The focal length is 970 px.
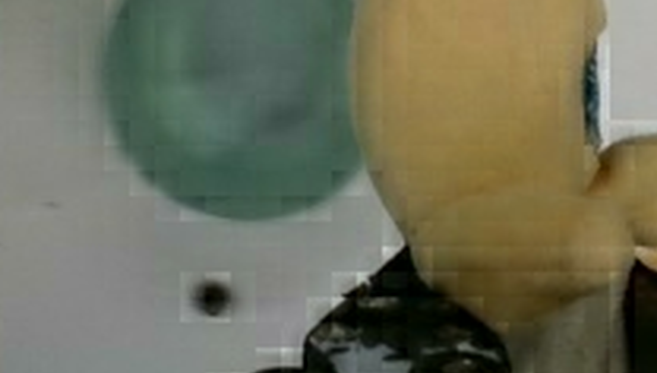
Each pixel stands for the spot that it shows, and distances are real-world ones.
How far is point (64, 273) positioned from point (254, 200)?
0.094 metres

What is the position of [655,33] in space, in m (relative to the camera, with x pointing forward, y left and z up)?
(0.442, -0.150, 0.070)

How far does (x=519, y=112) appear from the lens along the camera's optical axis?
16.6 centimetres

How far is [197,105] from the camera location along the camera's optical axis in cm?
44.9

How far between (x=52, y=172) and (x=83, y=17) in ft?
0.244

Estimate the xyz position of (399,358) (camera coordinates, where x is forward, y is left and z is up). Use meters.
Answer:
(0.120, -0.009, -0.021)

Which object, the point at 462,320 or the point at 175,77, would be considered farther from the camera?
the point at 175,77

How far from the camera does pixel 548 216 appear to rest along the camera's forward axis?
0.531ft

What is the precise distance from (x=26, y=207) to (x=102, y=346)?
0.241 feet

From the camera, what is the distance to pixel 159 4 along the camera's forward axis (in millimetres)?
451

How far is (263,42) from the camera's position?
446 mm

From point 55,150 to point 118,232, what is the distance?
0.049m

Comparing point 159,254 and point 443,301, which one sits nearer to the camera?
point 443,301

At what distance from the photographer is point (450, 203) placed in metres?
0.168

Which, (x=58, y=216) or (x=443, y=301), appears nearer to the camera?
(x=443, y=301)

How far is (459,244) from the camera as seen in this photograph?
0.538 feet

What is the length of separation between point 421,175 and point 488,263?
19mm

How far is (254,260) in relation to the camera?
0.451 meters

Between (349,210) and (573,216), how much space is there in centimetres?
28.9

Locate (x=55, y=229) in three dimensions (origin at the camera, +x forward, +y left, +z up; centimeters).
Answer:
(45.6, 12.7, -2.0)

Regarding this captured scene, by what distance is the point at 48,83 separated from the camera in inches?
18.02
